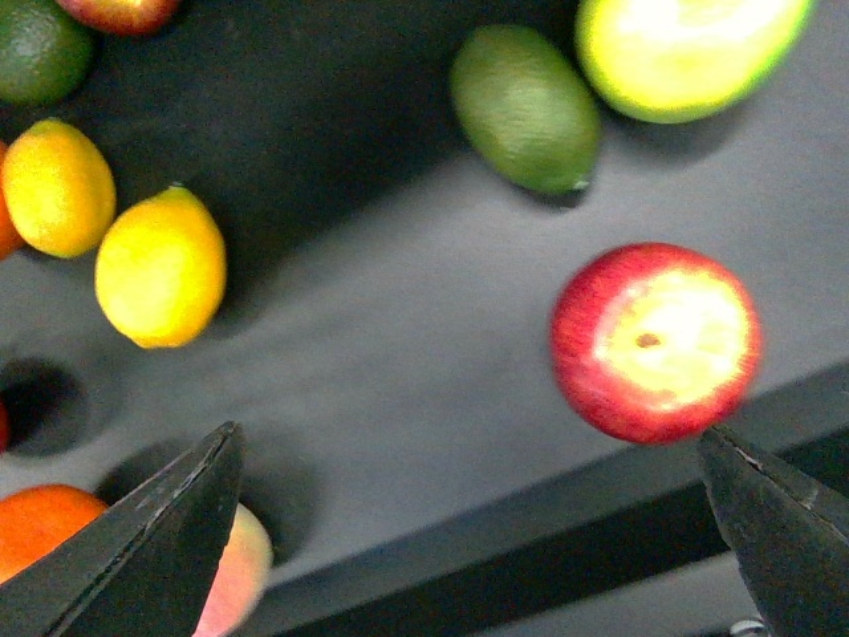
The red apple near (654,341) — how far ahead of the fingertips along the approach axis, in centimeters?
8.6 cm
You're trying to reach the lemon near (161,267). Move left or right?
left
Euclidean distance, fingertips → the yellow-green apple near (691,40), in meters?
0.173 m
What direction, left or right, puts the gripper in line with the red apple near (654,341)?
right
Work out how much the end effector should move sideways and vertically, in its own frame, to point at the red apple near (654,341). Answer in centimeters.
7.5 cm right, 3.0 cm down
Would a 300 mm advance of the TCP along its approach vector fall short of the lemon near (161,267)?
nope
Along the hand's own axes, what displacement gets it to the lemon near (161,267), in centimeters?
14.6 cm left, 4.1 cm down, 17.6 cm forward
